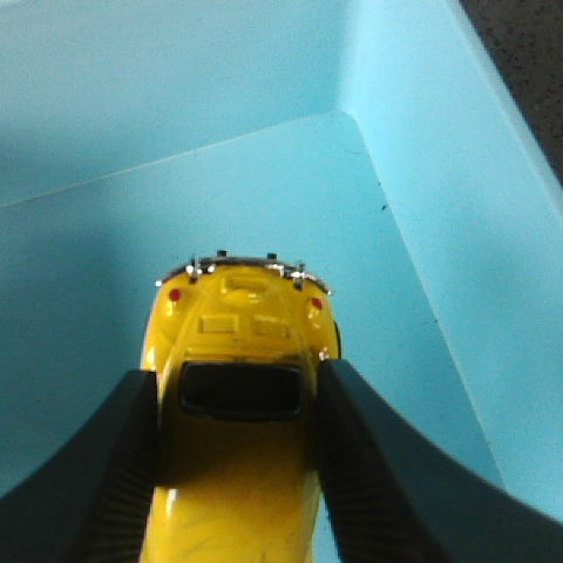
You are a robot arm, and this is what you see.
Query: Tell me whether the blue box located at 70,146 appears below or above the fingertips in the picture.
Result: In the picture, the blue box located at 70,146 is above the fingertips.
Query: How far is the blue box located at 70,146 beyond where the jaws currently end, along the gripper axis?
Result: Looks like 15.0 centimeters.
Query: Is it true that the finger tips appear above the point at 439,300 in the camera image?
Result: Nope.
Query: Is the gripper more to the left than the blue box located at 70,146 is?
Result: nope
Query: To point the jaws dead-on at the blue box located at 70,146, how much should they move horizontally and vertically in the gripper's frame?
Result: Move the gripper 7.4 centimeters to the left and 3.0 centimeters up.
